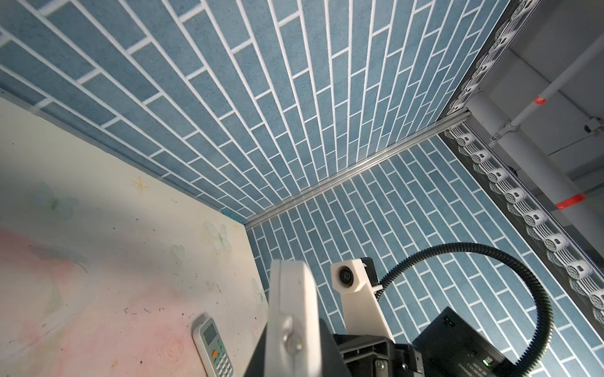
depth from camera for point (117, 268)
Tell me briefly.
=> In camera coordinates, point (117, 268) has a depth of 11.4 inches.
Depth estimate for point (411, 336), please. Tell me briefly.
=> In camera coordinates, point (411, 336) has a depth of 26.0 inches.
What is the depth value of point (503, 292)? Use a full sentence.
=> The distance from the camera to point (503, 292) comes out to 24.9 inches.
How far off is point (183, 190) from whoever took this picture? Tell me briefly.
=> The distance from the camera to point (183, 190) is 21.5 inches.
How much distance lies between point (71, 225) and point (244, 324), point to point? Tell me briefly.
=> Point (71, 225) and point (244, 324) are 15.9 inches apart.
Distance of point (117, 268) relative to point (183, 190)? Use a full sentence.
=> A straight line from point (183, 190) to point (117, 268) would be 11.2 inches long.
